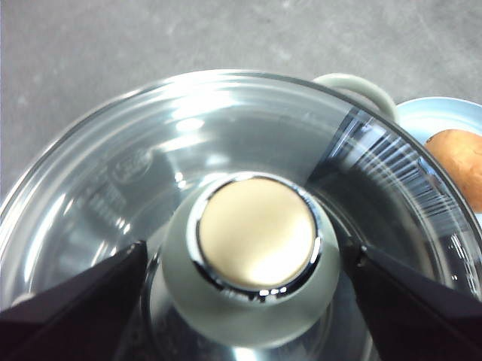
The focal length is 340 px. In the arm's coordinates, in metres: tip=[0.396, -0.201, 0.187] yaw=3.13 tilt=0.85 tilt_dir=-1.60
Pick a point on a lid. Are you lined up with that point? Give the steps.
Lid: at (108, 187)
Spot straight below the gripper: (246, 249)
Gap right in the picture ≈ -0.080 m
Gap up in the picture ≈ 0.052 m
Picture right, in the arm's axes = (cos(yaw), sin(yaw)) = (cos(3.13), sin(3.13)) = (-1.000, 0.012)
Picture up, in the arm's axes = (-sin(yaw), cos(yaw)) = (-0.012, -1.000)
Move = gap right × picture right + gap up × picture up = -0.080 × (-1.000, 0.012) + 0.052 × (-0.012, -1.000) = (0.079, -0.053) m
Goal = tip + move = (0.396, -0.201) + (0.079, -0.053) = (0.475, -0.254) m
Length of the move = √(0.079² + (-0.053)²) = 0.095 m
Lined up (within 0.02 m)? 0.095 ≥ 0.02, so no
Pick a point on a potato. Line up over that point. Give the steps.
Potato: at (456, 148)
Spot straight below the gripper: (246, 249)
Gap right in the picture ≈ 0.188 m
Gap up in the picture ≈ 0.130 m
Picture right, in the arm's axes = (cos(yaw), sin(yaw)) = (cos(3.13), sin(3.13)) = (-1.000, 0.012)
Picture up, in the arm's axes = (-sin(yaw), cos(yaw)) = (-0.012, -1.000)
Move = gap right × picture right + gap up × picture up = 0.188 × (-1.000, 0.012) + 0.130 × (-0.012, -1.000) = (-0.190, -0.128) m
Goal = tip + move = (0.396, -0.201) + (-0.190, -0.128) = (0.206, -0.329) m
Length of the move = √((-0.190)² + (-0.128)²) = 0.229 m
Lined up before the move (within 0.02 m)? 0.229 ≥ 0.02, so no
